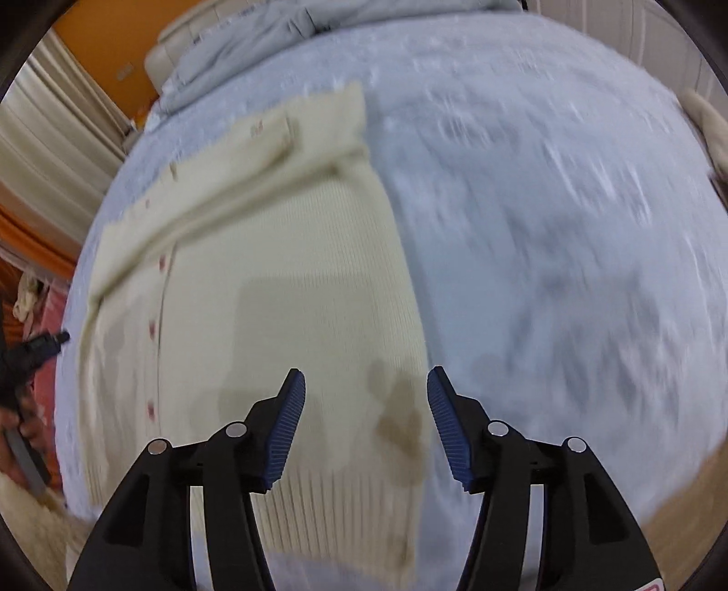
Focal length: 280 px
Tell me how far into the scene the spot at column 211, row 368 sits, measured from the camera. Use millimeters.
188 millimeters.

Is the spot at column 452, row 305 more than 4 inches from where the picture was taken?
Yes.

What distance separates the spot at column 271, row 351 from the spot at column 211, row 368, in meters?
0.056 meters.

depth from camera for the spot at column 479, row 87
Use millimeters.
246 millimeters.

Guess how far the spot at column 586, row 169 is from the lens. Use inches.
6.7 inches.

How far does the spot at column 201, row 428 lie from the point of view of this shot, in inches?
6.8 inches.

